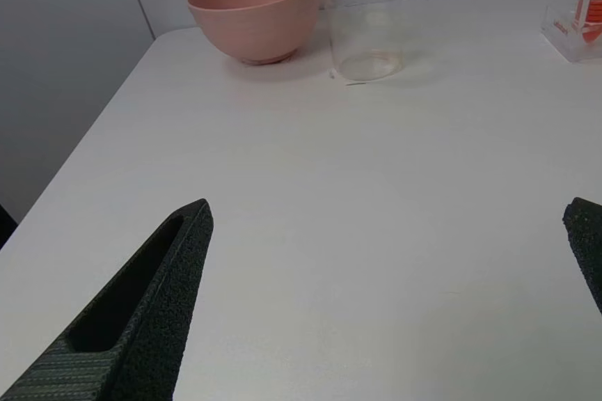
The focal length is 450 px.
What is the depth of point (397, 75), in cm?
45.2
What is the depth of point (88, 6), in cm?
62.5
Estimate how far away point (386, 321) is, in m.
0.253
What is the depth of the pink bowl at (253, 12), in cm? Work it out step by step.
True size: about 12.5 cm
Edges: (196, 21), (315, 21)
Apparent size = 315 - 196 = 119 px
Distance = focal length * true size / apparent size = 450 * 12.5 / 119 = 47.3 cm
